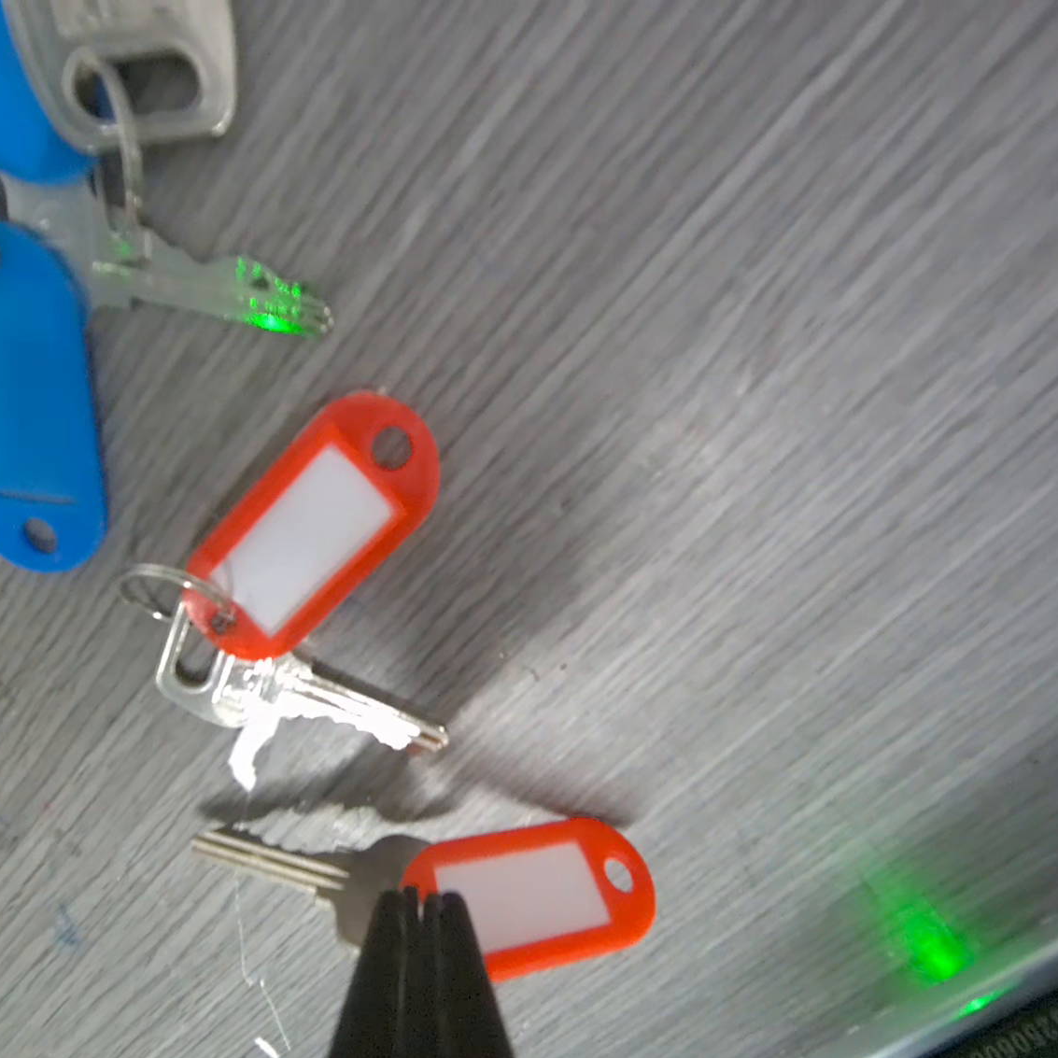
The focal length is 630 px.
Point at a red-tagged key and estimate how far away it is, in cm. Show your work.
Location: (345, 496)
Edge pixels: (208, 636), (419, 416)
Size in pixels = √((419 − 208)² + (636 − 416)²) = 305 px
Real size ≈ 4.9 cm
Depth = focal length × real size / size in pixels = 630 × 4.9 / 305 = 10.1 cm
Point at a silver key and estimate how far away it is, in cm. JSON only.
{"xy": [345, 877], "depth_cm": 11.6}
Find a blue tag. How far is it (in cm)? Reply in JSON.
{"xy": [8, 320], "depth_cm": 8.8}
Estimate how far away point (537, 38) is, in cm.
7.8
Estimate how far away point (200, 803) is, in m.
0.125
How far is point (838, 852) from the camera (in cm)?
12.6
